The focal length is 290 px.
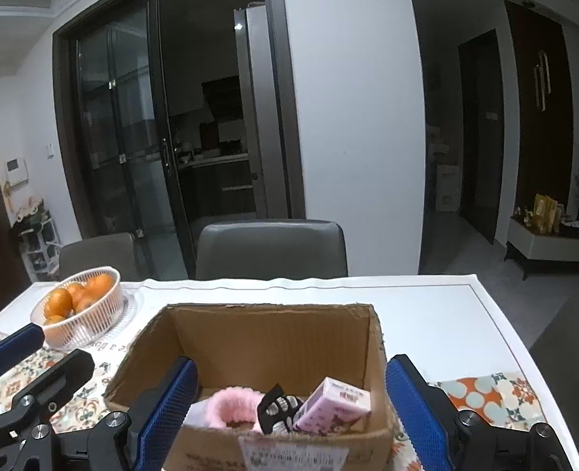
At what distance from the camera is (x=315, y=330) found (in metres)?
0.29

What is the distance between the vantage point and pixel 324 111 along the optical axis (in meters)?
1.25

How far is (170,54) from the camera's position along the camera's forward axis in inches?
116.43

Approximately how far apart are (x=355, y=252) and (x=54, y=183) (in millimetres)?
2078

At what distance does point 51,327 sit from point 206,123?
11.824ft

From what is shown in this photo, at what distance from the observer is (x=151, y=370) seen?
0.26m

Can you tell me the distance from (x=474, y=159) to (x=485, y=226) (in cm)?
77.9

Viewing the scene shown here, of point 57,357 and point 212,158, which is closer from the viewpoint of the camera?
point 57,357

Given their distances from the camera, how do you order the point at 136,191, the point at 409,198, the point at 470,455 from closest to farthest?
the point at 470,455 → the point at 409,198 → the point at 136,191

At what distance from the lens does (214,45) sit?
288.9 cm

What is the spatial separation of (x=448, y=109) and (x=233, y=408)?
3677mm

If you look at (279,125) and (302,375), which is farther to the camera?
(279,125)

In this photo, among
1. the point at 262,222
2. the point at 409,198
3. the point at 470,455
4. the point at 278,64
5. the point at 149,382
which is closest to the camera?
the point at 470,455

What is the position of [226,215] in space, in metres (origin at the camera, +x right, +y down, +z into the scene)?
(-0.775, -0.257, 3.536)

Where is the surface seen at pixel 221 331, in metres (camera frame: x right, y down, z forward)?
(-0.076, 0.105, 0.305)

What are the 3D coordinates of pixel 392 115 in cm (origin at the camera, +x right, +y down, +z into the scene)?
(46.2, -56.0, 120.2)

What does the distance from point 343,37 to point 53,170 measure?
6.485 ft

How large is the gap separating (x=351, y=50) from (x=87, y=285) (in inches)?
52.57

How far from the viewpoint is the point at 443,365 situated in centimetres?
35.4

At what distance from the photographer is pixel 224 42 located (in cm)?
286.3

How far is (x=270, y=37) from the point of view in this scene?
1.18m

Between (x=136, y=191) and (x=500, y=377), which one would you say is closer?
(x=500, y=377)

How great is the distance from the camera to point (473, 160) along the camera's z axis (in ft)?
8.95
